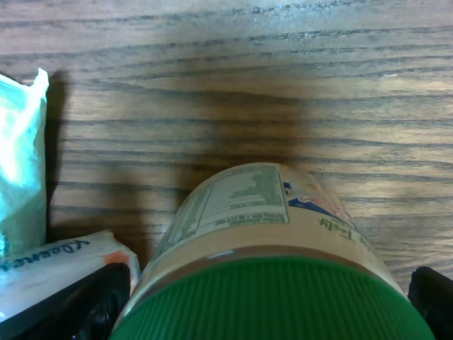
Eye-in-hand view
Question: Do I correct left or right to get aligned with the teal plastic packet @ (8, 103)?
Answer: left

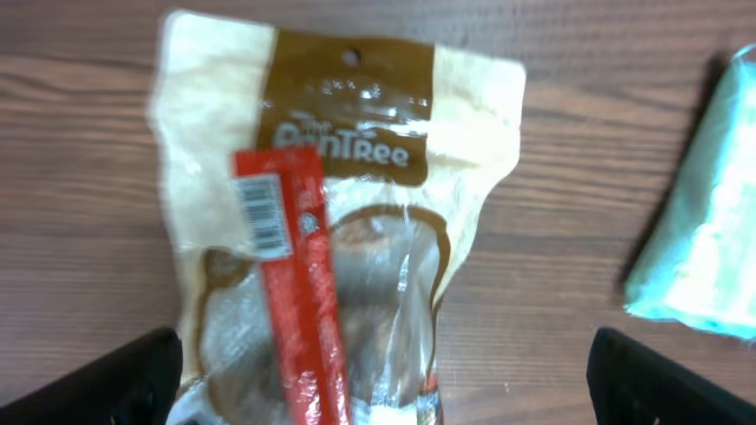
Question: Do I correct left or right to get aligned with the barcode @ (258, 187)?
Answer: left

